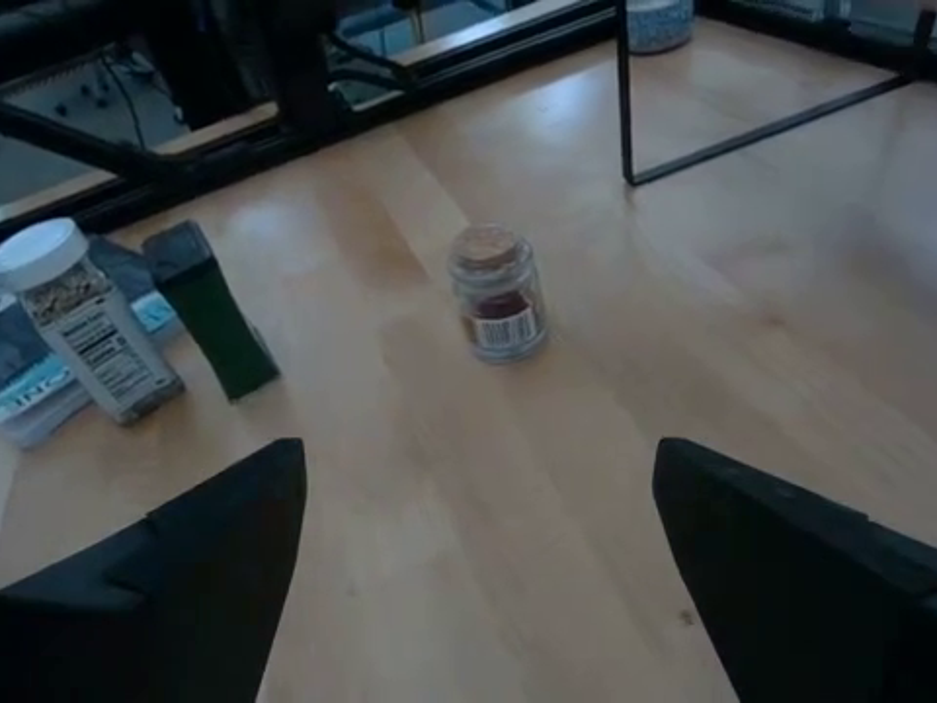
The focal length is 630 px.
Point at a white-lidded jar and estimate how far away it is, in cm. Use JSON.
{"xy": [38, 264], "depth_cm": 29.3}
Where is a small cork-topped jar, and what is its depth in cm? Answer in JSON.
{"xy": [494, 274], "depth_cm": 28.4}
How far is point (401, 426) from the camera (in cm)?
30.2
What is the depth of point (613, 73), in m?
0.537
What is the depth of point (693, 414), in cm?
26.3
